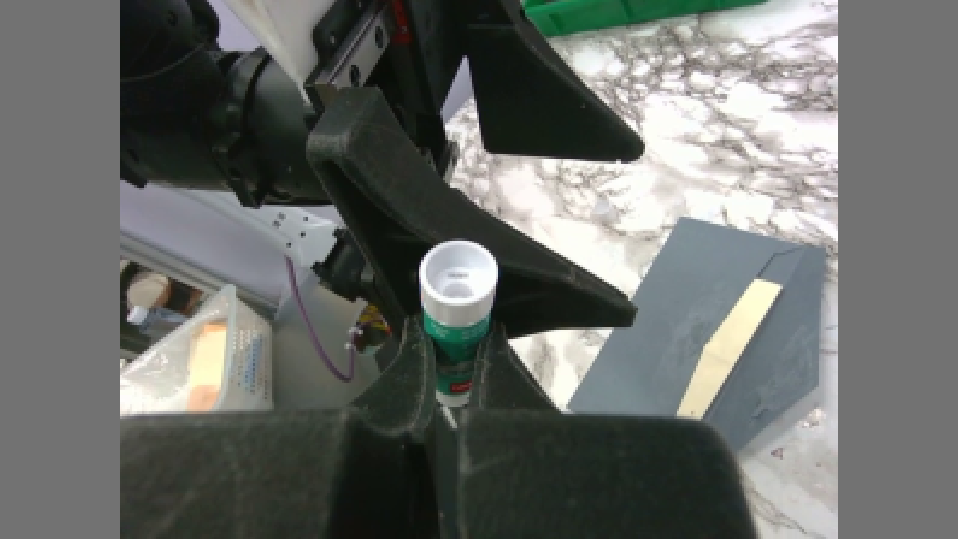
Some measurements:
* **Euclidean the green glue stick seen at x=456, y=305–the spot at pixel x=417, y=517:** 2.0 in
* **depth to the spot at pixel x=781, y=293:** 13.8 in
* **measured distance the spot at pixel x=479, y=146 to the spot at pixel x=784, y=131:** 16.4 in
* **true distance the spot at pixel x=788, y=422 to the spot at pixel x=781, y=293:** 4.0 in
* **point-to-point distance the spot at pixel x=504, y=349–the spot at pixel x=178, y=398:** 36.4 in
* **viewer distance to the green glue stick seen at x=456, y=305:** 4.3 in
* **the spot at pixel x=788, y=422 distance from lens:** 12.3 in
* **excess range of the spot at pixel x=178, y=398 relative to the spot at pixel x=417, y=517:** 29.3 in
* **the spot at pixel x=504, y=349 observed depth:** 4.5 in
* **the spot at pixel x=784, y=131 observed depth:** 16.3 in
